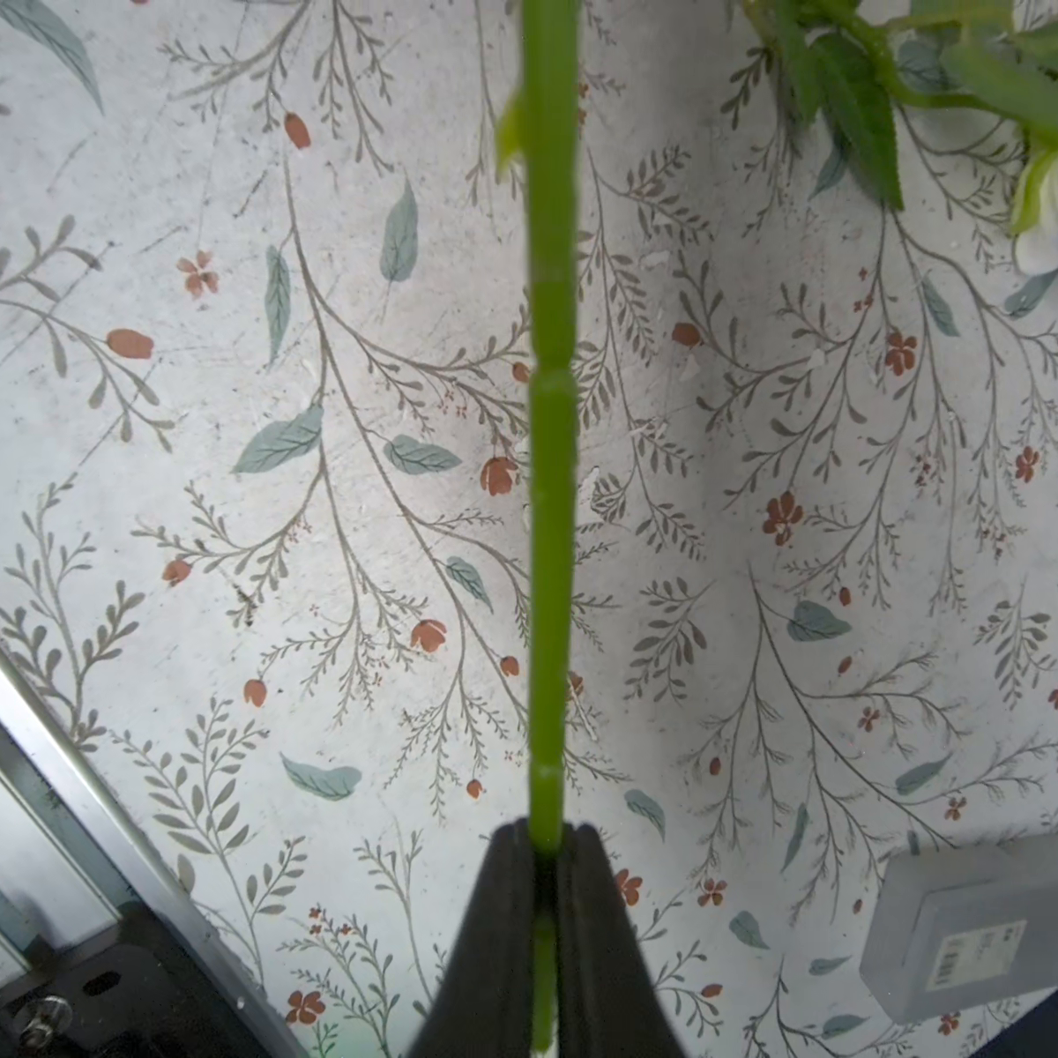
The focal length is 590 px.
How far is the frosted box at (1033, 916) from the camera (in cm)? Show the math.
Real size ≈ 7.5 cm
Opposite edges: (1023, 840), (1043, 987)
Size in the image = √((1043 − 1023)² + (987 − 840)²) = 148 px
Distance from the camera = focal length × real size / size in the image = 590 × 7.5 / 148 = 29.9 cm
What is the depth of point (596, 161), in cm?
18.5
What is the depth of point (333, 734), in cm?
20.5
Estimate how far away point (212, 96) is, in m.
0.16
